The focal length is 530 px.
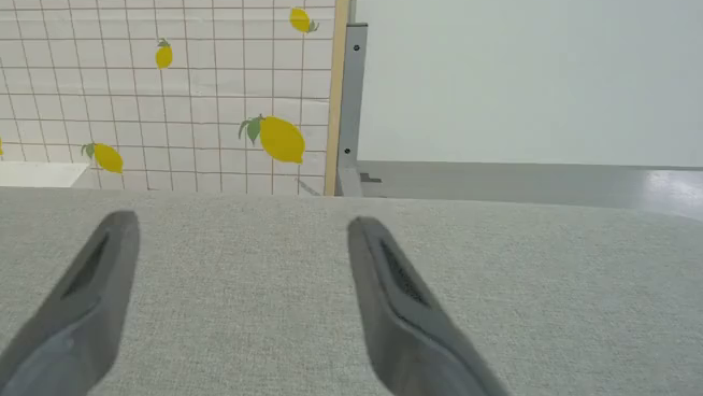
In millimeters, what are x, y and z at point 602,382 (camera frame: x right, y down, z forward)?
(124, 93, 306)

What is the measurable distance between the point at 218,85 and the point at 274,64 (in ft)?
0.34

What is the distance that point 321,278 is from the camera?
13.92 inches

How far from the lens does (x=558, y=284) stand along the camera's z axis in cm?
38.0

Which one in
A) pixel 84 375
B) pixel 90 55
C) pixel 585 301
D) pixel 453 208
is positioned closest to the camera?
pixel 84 375

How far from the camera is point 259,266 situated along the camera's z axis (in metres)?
0.36

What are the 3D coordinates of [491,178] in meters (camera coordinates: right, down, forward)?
(0.282, -0.042, 1.199)

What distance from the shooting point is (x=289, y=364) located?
28.5 centimetres

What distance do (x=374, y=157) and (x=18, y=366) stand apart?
3.661 feet

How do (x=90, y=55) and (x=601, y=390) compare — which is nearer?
(x=601, y=390)

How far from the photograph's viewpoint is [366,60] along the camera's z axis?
1.07 metres

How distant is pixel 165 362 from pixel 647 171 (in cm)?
117.9

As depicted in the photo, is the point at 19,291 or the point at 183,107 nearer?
the point at 19,291

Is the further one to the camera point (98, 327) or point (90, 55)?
point (90, 55)

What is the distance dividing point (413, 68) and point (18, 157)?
78.8 cm

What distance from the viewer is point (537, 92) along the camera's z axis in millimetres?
1129

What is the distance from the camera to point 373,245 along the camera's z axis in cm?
10.3

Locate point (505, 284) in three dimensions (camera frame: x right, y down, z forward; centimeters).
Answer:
(9.5, 5.5, 37.2)

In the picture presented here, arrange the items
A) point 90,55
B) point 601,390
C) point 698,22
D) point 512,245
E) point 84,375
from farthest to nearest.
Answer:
point 698,22, point 90,55, point 512,245, point 601,390, point 84,375

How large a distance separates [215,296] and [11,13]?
2.505ft

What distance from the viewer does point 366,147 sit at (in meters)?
1.16

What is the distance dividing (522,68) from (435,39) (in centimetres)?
17.5

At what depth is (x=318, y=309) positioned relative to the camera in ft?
1.07
